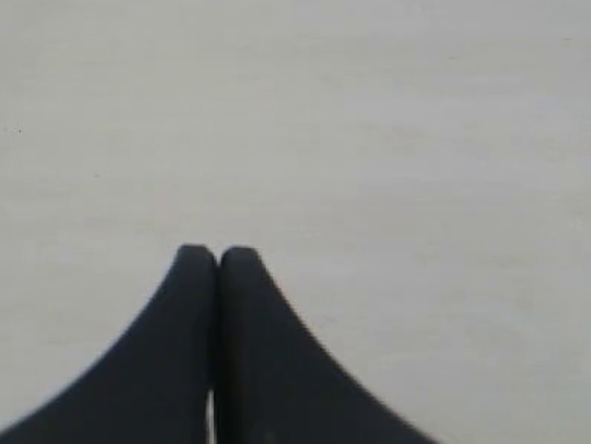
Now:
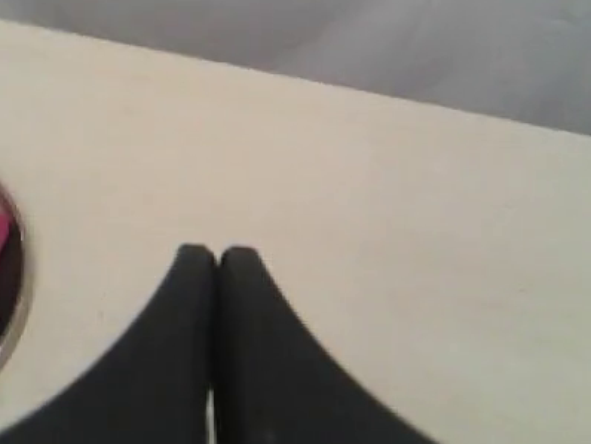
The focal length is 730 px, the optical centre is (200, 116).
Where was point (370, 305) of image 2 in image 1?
[294, 93]
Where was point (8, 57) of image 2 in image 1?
out of view
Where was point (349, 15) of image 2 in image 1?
out of view
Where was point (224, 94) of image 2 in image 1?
out of view
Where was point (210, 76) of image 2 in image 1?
out of view
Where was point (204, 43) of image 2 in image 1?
hidden
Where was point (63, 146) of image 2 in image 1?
out of view
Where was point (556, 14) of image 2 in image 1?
out of view
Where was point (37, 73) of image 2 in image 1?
out of view
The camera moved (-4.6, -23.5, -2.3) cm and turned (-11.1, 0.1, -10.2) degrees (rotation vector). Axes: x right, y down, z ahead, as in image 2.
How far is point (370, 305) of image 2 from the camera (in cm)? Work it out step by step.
In image 1: (294, 93)
Lens distortion: small
With the camera's turn undone = (294, 93) rotated by (11.1, -0.1, 10.2) degrees = (310, -33)
Shift in y = -33 − 305 = -338 px
Pixels from centre = -33 − 116 = -149 px
Depth = (focal length × move down − pixels from centre × move ahead) / shift = (730 × (-23.5) − (-149) × (-2.3)) / (-338) = (-17155 − 342.7) / (-338) = -17497.7 / (-338) = 51.8 cm
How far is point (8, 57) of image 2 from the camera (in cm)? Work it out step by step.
In image 1: out of view, so can't triangulate
Estimated depth ≈ 66.2 cm
